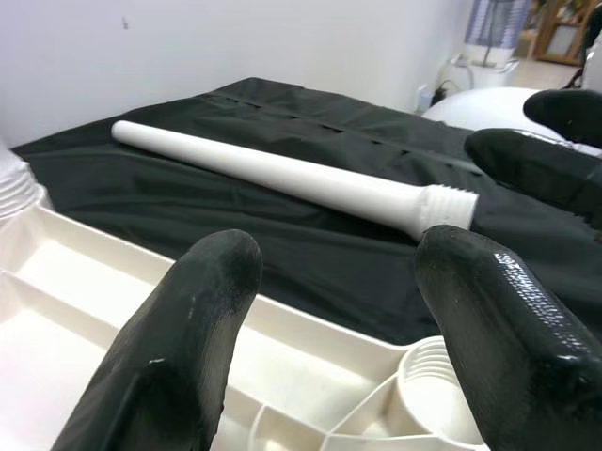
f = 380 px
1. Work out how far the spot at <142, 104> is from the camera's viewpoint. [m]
around 0.45 m
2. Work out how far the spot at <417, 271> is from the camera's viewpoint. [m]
around 0.10 m
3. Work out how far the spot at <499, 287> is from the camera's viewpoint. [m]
around 0.07 m
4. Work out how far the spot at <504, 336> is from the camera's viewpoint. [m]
around 0.06 m
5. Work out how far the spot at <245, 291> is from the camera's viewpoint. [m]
around 0.09 m
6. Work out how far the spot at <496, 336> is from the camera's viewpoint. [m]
around 0.06 m
